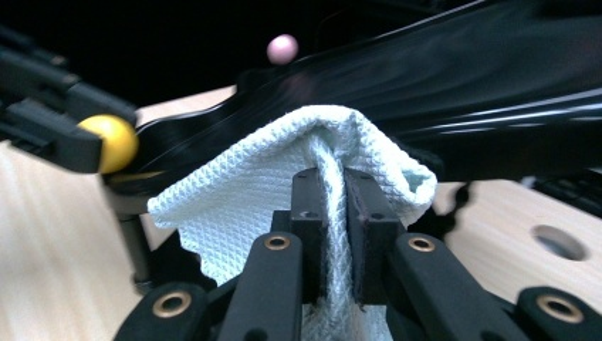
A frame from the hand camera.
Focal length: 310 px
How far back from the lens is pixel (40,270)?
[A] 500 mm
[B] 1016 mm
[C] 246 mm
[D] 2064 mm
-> C
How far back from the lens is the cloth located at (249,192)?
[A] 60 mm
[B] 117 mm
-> B
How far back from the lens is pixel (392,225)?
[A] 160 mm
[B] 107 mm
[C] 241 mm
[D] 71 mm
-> D
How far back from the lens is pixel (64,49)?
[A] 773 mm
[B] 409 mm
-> A
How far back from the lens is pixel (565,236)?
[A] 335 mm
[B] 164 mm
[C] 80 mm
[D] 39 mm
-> A
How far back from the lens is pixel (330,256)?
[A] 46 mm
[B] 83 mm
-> B
